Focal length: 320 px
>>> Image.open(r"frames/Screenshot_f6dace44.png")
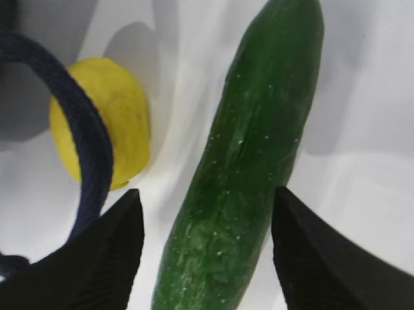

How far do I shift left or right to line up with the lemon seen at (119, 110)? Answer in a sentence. The TCP must translate sideways to align with the lemon seen at (119, 110), by 48 millimeters to the left.
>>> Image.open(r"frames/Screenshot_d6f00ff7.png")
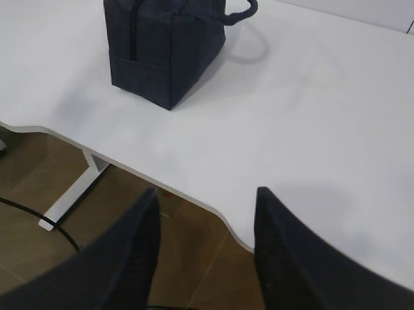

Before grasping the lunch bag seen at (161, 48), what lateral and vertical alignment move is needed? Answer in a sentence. The lateral and vertical move bringing the gripper in line with the lunch bag seen at (161, 48) is 56 millimeters to the left and 7 millimeters up.
